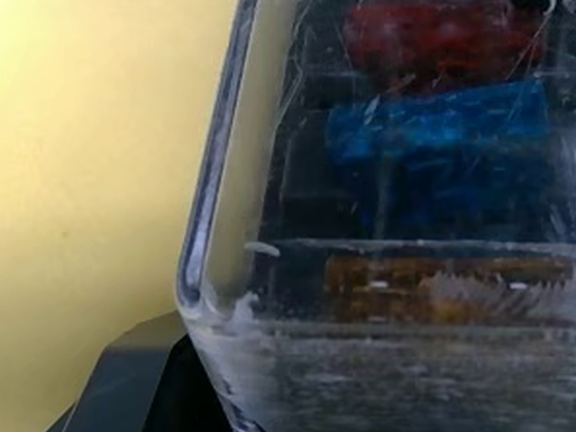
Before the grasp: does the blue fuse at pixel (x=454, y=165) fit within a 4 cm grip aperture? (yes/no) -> yes
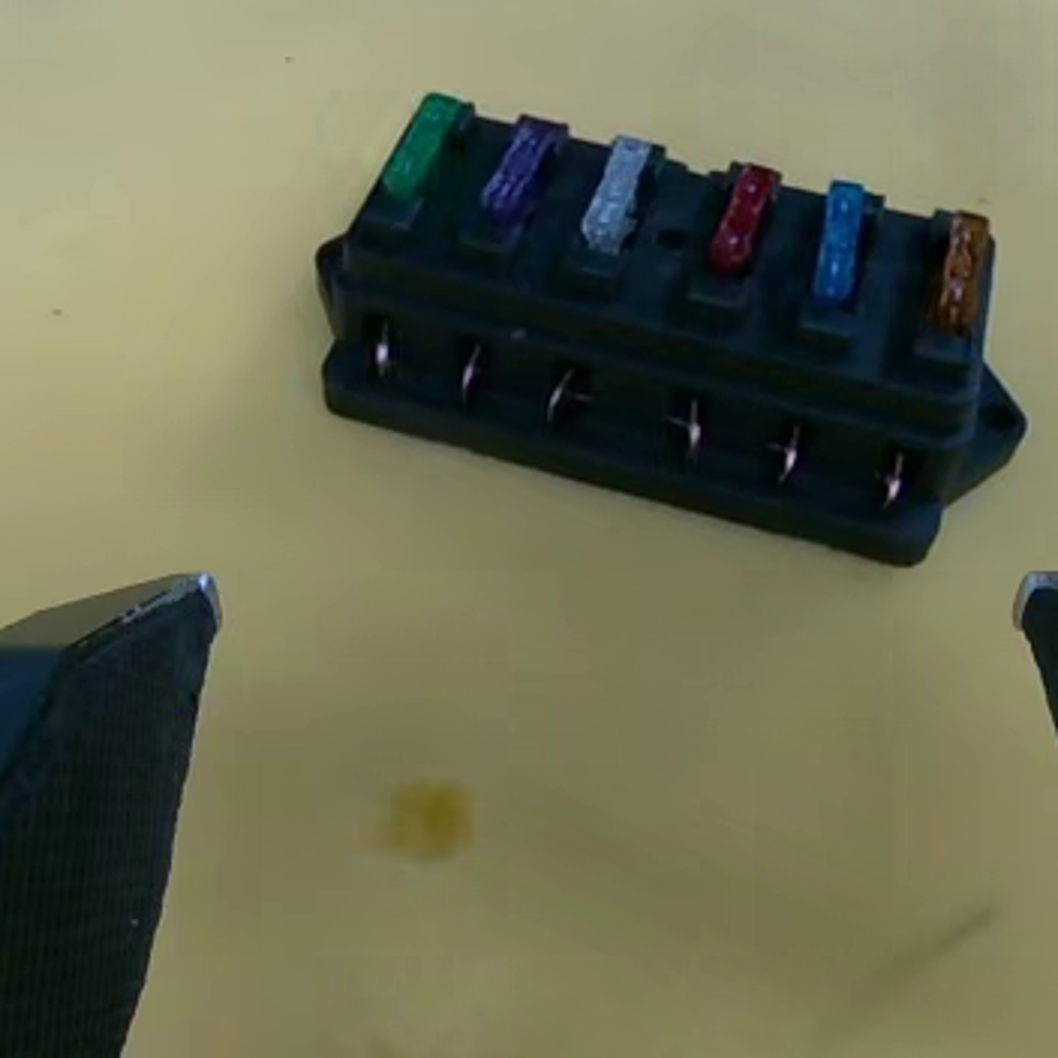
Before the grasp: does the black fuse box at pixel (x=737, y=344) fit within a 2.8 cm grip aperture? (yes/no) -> no
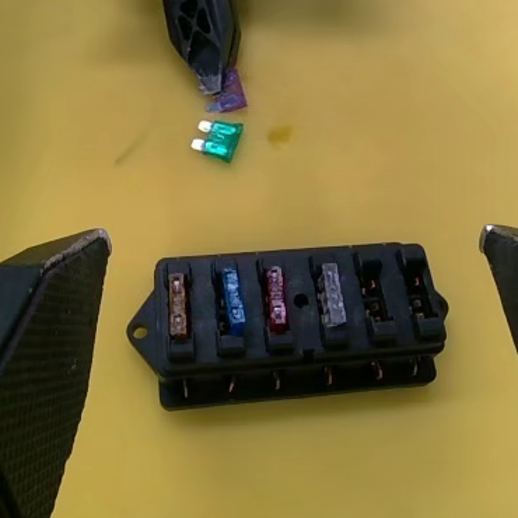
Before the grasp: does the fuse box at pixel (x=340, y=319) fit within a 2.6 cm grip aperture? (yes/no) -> no
